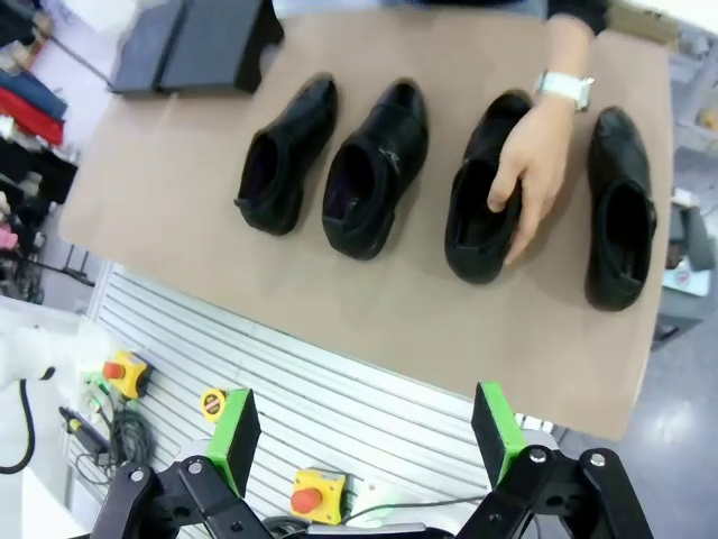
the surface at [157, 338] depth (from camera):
31.6 inches
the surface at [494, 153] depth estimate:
17.2 inches
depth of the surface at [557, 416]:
16.5 inches
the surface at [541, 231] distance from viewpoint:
18.5 inches
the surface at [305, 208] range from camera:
23.0 inches
